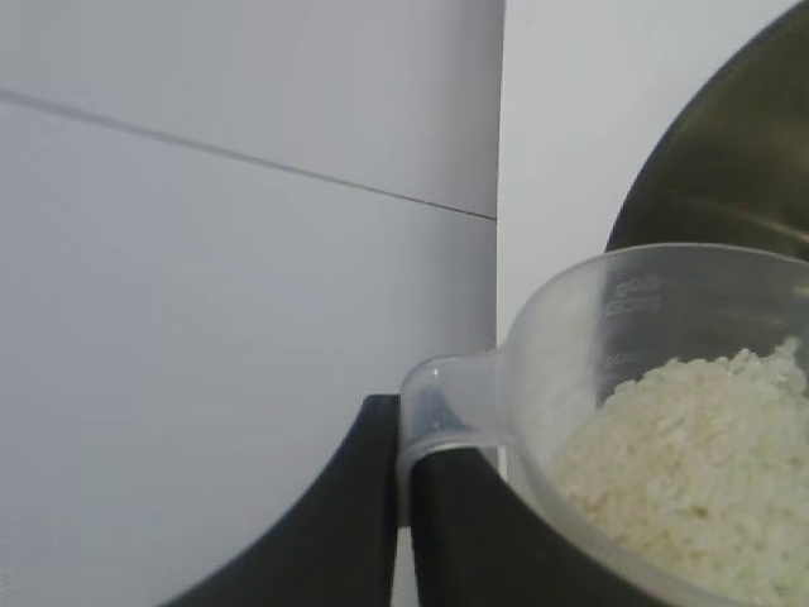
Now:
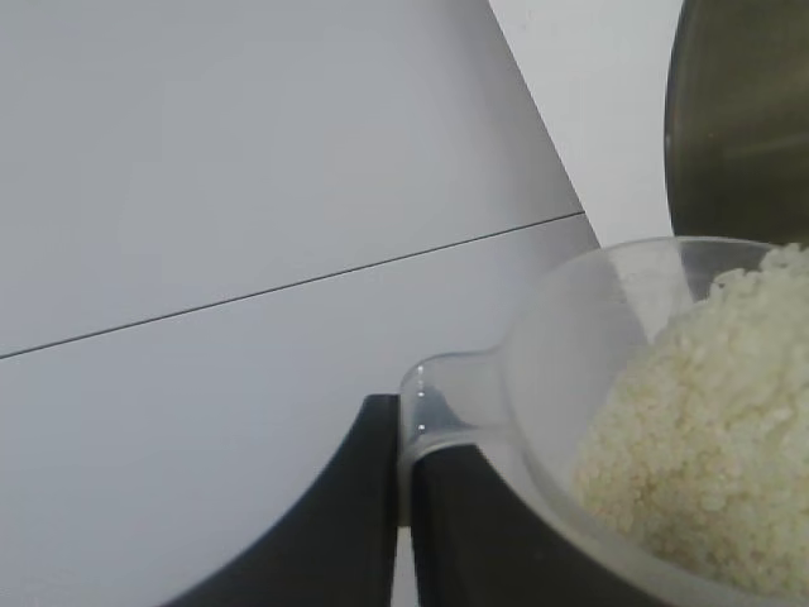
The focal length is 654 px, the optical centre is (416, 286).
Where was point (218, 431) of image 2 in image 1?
[56, 303]
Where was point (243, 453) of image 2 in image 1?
[76, 334]
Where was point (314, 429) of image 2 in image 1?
[162, 336]
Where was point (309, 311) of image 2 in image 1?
[200, 217]
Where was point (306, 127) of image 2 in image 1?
[265, 32]
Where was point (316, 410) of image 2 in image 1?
[171, 318]
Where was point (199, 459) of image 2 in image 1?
[24, 324]
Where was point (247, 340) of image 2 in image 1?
[123, 221]
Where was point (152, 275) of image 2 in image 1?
[41, 112]
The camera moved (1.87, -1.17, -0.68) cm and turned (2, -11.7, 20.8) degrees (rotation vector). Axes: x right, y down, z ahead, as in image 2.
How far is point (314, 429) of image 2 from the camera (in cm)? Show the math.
Same point in image 1: (162, 336)
Lens distortion: small
With the camera's turn undone = (162, 336) rotated by (-2, 11.7, -20.8) degrees = (339, 415)
Disparity in x = 339 - 314 = 25 px
Pixels from centre = 339 - 416 = -77 px
Depth = (focal length * move right - pixels from centre * move ahead) / disparity = (654 * 1.87 - (-77) * (-0.68)) / 25 = (1222.98 - 52.36) / 25 = 1170.62 / 25 = 46.8 cm
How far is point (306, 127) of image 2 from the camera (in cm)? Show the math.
Same point in image 1: (265, 32)
Lens distortion: small
With the camera's turn undone = (265, 32) rotated by (-2, 11.7, -20.8) degrees = (328, 110)
Disparity in x = 328 - 306 = 22 px
Pixels from centre = 328 - 416 = -88 px
Depth = (focal length * move right - pixels from centre * move ahead) / disparity = (654 * 1.87 - (-88) * (-0.68)) / 22 = (1222.98 - 59.84) / 22 = 1163.14 / 22 = 52.9 cm
